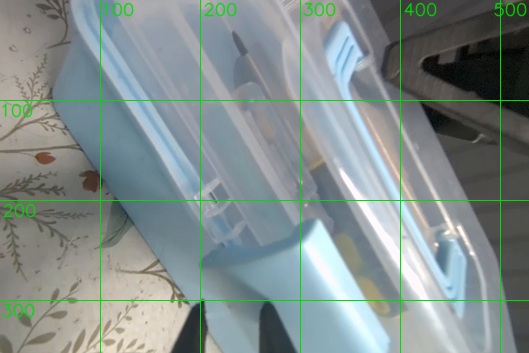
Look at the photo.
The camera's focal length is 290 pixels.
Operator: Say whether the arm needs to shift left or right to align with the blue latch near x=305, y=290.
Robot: right
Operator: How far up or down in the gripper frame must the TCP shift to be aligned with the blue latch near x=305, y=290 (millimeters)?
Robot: up 20mm
